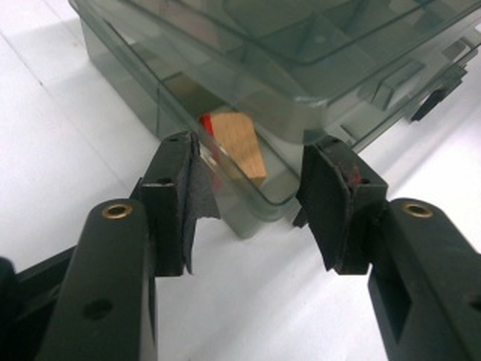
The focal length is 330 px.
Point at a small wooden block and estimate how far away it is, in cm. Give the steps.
Pixel: (229, 127)
Edges: (219, 113), (265, 168)
Apparent size = √((265 − 219)² + (168 − 113)²) = 72 px
Actual size ≈ 3.4 cm
Distance from the camera = focal length × actual size ÷ apparent size = 330 × 3.4 ÷ 72 = 15.6 cm
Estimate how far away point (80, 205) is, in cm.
13.5
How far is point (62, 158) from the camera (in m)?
0.14
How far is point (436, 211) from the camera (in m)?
0.07
